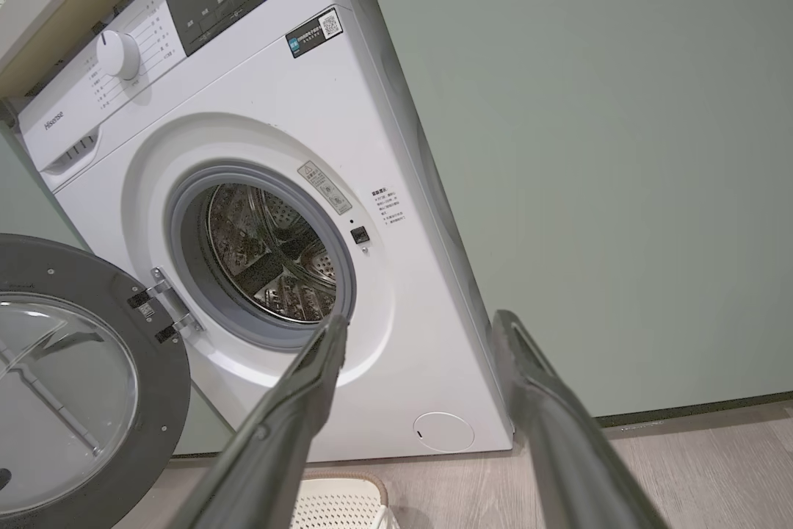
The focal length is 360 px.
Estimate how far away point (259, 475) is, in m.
0.060
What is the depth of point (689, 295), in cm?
45.2
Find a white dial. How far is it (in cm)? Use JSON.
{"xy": [118, 52], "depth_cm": 43.0}
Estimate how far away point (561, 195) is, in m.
0.425
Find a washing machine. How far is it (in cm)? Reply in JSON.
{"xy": [222, 134], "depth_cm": 48.0}
